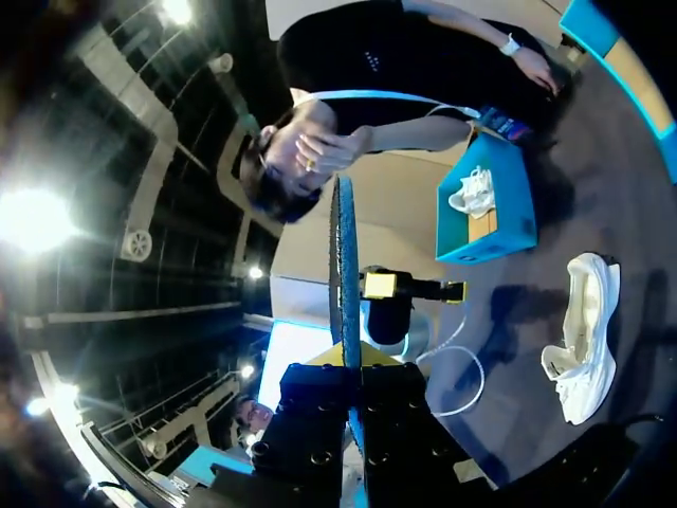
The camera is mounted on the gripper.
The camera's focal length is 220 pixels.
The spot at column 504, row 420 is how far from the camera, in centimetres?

36.2 centimetres

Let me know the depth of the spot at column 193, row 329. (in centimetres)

410.3 centimetres

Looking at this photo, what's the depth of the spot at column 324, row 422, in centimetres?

6.0 centimetres

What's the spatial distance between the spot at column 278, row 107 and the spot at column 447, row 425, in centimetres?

582.5 centimetres

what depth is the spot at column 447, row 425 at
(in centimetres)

61.4 centimetres

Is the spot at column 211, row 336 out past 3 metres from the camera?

yes

